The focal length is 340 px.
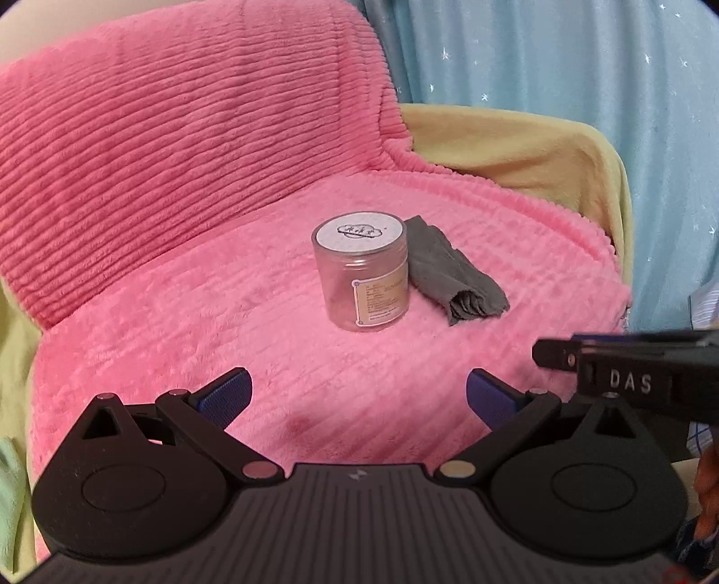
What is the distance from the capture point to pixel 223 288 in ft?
1.302

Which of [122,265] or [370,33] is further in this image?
[370,33]

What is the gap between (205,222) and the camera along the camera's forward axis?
0.512 meters

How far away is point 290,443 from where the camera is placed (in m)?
0.222

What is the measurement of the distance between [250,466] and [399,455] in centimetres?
16.7

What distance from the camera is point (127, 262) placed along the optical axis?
1.444ft

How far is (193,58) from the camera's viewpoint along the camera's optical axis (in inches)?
15.29

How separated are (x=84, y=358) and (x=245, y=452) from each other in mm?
400

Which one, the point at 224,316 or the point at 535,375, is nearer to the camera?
the point at 535,375

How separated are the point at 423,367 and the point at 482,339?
0.062 meters

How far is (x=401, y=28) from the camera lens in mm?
622

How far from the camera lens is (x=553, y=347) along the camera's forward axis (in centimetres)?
17.3

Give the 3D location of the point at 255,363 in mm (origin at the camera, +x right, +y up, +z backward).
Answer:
(-96, -62, -292)

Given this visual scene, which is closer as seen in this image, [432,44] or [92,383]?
[92,383]

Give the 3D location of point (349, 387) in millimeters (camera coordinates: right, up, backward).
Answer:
(-9, -75, -262)

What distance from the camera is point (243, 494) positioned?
5.3 cm

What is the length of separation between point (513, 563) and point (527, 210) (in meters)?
0.533

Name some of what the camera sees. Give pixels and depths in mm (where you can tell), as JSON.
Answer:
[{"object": "pink ribbed blanket", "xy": [225, 315], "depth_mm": 350}, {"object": "clear jar", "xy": [362, 272]}, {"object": "folded grey cloth", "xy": [454, 279]}]
